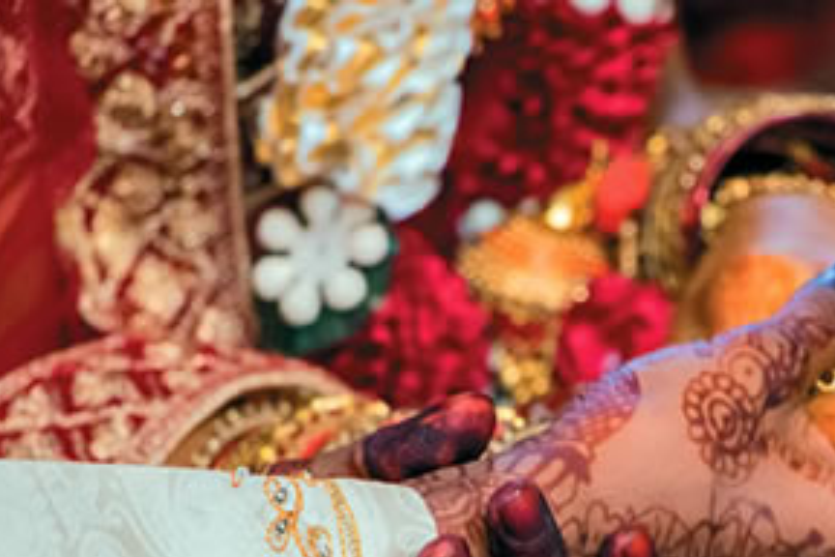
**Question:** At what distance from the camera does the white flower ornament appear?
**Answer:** About 61.2 cm

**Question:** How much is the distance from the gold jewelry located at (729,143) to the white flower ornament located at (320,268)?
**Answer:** About 11.7 cm

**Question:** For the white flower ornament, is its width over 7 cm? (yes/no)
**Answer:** No

